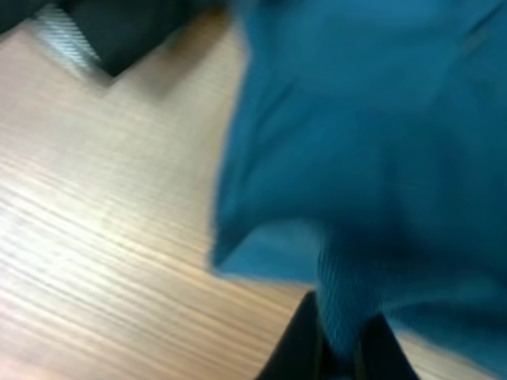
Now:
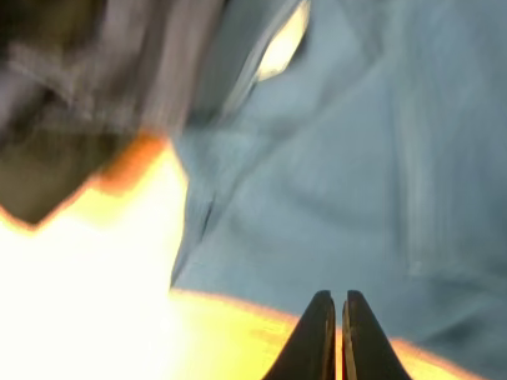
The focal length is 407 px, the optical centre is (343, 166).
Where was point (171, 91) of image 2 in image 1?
out of view
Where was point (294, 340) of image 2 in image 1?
on the gripper
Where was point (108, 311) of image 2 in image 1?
[165, 184]
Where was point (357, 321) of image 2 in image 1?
on the gripper
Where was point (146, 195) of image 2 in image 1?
[210, 71]
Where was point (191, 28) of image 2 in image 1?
out of view
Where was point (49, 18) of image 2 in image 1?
out of view
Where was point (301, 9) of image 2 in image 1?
out of view
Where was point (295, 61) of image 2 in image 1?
out of view
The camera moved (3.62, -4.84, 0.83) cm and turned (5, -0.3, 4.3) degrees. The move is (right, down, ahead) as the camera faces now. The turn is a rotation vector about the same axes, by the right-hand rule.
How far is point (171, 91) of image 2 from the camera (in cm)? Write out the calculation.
Match in image 1: out of view, so can't triangulate
Depth ~ 20.0 cm
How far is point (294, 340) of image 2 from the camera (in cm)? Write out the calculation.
Match in image 1: it moves with the camera, so can't triangulate
Depth ~ 6.9 cm
